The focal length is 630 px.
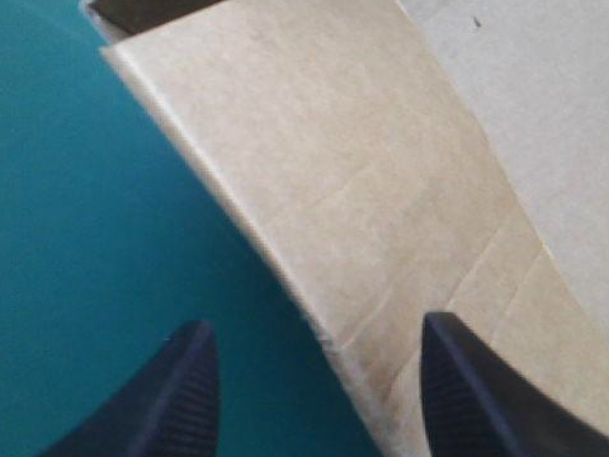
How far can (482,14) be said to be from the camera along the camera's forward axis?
8.66 inches

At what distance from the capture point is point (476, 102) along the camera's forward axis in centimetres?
22.5

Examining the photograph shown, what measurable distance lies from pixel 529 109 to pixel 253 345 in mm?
137

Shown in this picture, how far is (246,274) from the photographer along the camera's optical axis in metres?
0.24

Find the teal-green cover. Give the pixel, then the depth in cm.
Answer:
(26, 178), 23.9 cm

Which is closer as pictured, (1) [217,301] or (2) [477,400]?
(2) [477,400]

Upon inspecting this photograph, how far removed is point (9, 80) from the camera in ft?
0.76

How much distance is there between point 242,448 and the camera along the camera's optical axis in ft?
0.84

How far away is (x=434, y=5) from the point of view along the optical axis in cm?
21.9

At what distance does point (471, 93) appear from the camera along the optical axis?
0.23 metres

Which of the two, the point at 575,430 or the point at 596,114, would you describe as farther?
the point at 596,114

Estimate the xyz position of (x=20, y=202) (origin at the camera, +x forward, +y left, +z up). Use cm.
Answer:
(24.1, 10.7, 1.0)

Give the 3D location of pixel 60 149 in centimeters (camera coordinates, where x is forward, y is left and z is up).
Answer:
(23.7, 9.2, 3.0)

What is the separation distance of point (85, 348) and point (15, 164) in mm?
76

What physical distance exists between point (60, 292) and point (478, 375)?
19.6cm

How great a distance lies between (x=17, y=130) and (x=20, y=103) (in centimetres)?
1.0

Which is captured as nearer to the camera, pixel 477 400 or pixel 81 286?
pixel 477 400

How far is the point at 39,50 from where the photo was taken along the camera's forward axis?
0.23 m
